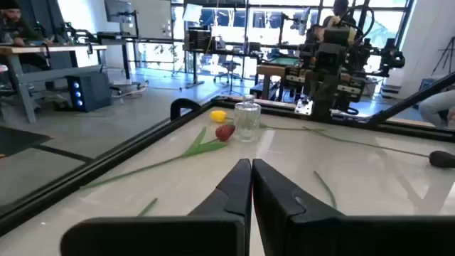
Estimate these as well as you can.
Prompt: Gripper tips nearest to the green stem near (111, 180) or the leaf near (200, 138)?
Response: The green stem

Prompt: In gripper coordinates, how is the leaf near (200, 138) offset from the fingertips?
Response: 3.1 inches to the left, 5.6 inches down, 15.6 inches forward

